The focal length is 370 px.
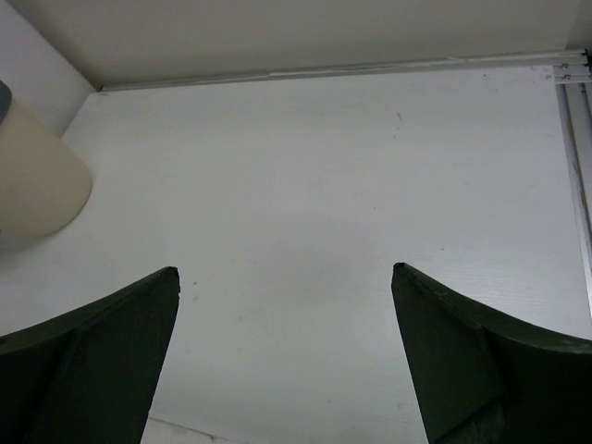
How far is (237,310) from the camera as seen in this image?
0.574 meters

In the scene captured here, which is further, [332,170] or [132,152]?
[132,152]

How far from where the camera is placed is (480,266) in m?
0.514

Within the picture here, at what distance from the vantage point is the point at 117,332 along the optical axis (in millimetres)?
98

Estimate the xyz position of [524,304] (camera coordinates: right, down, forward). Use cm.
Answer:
(29.9, 10.5, 47.6)

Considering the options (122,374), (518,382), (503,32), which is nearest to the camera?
(518,382)

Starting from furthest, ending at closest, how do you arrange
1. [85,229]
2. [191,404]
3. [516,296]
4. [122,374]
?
1. [85,229]
2. [191,404]
3. [516,296]
4. [122,374]

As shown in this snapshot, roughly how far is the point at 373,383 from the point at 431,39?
635 millimetres

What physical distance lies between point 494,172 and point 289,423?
0.485 meters

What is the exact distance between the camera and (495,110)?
2.093ft

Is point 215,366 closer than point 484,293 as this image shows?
No

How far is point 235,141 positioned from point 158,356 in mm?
673

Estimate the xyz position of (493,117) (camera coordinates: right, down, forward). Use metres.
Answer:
(0.342, -0.188, 0.632)

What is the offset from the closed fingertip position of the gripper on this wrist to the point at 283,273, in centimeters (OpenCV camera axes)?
(-1.8, 5.8, 43.6)

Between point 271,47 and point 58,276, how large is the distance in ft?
2.108

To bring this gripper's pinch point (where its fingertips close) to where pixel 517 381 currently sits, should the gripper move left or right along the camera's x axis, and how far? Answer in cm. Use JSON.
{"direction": "right", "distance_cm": 4.4}

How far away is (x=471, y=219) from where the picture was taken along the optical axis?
551 millimetres

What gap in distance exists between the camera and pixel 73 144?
0.894 m

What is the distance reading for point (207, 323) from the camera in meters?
0.576

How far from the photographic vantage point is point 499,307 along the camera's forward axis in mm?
483

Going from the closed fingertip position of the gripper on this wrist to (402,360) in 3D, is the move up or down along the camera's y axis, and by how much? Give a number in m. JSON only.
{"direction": "down", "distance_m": 0.160}

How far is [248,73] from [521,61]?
575 millimetres

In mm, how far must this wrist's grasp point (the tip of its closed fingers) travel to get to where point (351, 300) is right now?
407

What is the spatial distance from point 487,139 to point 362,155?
0.210 meters

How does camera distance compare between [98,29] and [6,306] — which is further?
[98,29]

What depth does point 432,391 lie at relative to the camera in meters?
0.104

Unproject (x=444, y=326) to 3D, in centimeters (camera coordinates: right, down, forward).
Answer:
(3.8, 2.6, 9.5)
